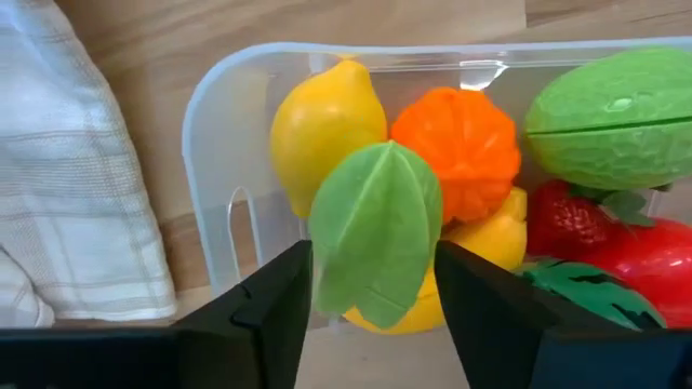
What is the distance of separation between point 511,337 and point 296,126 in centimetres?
8.8

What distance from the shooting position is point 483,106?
0.119m

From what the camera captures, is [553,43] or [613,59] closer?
[613,59]

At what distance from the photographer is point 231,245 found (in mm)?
184

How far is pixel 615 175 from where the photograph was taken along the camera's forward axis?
0.114 metres

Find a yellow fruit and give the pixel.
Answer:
(416, 314)

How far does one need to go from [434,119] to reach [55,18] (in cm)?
13.3

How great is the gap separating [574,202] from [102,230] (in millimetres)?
212

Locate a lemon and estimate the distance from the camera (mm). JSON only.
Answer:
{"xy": [325, 120], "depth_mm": 117}

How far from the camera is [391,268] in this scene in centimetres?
10.2

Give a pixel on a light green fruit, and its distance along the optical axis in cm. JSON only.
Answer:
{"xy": [611, 120], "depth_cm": 10.7}

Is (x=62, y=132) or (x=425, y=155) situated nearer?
(x=425, y=155)

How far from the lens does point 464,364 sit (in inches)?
3.48

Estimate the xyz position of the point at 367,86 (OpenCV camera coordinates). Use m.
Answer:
(0.006, -0.039, 0.122)

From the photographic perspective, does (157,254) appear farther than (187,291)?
No

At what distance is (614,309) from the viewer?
0.104m

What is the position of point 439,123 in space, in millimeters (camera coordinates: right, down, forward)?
(31, -25, 117)

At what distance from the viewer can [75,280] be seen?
17.6 cm

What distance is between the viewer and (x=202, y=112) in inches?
6.21

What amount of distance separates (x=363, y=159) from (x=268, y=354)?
0.173 ft
